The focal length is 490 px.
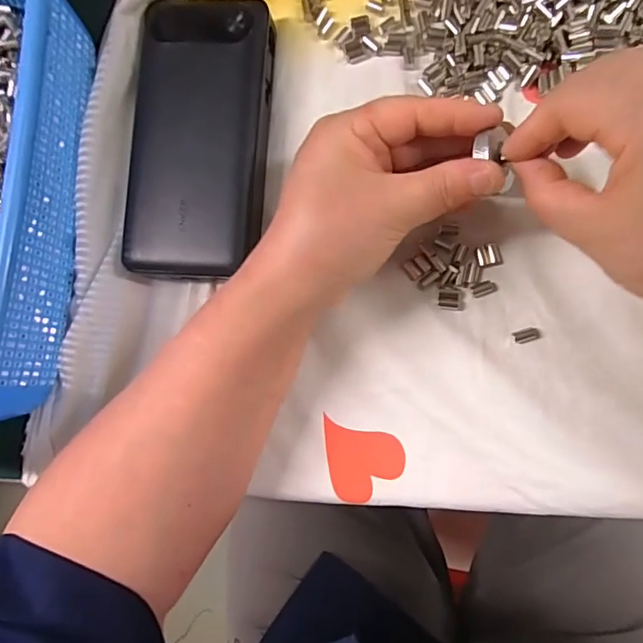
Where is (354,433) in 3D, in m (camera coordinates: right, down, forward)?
(0.018, 0.061, 0.265)

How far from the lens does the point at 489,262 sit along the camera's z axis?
0.841 feet

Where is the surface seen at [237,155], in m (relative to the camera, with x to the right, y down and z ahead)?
(-0.045, -0.090, 0.273)

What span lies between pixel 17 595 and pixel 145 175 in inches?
8.25

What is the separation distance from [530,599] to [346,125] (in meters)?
0.400

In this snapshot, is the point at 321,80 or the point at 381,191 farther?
the point at 321,80

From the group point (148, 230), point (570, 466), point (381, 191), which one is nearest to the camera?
point (381, 191)

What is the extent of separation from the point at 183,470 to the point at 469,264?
6.88 inches

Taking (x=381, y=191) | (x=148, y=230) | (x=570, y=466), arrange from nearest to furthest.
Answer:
(x=381, y=191), (x=570, y=466), (x=148, y=230)

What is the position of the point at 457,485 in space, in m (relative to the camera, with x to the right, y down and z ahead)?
(0.070, 0.085, 0.249)

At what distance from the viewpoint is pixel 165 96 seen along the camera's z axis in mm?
281

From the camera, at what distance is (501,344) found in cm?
25.3

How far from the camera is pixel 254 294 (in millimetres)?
220

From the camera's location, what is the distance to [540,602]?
391 mm

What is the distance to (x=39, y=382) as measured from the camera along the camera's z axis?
0.927 ft

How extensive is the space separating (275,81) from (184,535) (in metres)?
0.250

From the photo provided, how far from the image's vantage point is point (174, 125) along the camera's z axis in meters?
0.277

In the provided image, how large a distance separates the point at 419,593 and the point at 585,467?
0.888 ft

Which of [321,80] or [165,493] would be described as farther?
[321,80]

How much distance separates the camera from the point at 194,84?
0.278 metres

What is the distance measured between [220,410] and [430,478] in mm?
114

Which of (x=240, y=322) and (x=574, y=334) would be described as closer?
(x=240, y=322)

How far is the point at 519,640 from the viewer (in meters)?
0.389
